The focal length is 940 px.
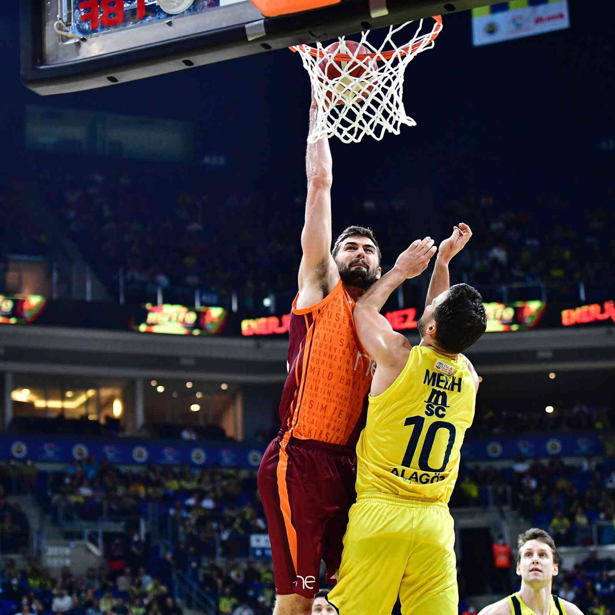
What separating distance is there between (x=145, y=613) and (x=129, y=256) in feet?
39.1

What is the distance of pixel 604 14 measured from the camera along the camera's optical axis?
30.8 meters

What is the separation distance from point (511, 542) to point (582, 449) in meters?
3.87

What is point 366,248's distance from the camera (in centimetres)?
509

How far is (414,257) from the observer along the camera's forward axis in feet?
16.0

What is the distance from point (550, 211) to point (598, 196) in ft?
5.42

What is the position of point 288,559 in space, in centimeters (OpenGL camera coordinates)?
(-9, -124, -461)

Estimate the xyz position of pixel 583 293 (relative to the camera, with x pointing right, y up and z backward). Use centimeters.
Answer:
(697, 36, -2361)

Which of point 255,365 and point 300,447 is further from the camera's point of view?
point 255,365

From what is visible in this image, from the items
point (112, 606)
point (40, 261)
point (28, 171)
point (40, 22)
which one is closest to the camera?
point (40, 22)

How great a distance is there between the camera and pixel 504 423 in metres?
24.9

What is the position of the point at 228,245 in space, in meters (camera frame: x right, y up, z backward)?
(-2.37, 1.87, -28.22)

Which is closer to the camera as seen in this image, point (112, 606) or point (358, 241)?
point (358, 241)

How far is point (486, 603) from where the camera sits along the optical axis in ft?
63.2

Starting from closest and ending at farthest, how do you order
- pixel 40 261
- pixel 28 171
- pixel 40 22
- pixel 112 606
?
pixel 40 22 < pixel 112 606 < pixel 40 261 < pixel 28 171

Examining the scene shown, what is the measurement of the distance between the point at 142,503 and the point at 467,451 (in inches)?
326

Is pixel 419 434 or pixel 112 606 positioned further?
pixel 112 606

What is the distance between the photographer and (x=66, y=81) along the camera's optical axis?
4.30 m

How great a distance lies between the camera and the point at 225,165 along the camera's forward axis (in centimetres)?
3192

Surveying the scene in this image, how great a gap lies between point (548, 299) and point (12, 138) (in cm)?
1708

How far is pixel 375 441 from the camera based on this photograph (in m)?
4.53

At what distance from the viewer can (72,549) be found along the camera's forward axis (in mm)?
18172

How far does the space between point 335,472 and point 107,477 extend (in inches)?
675
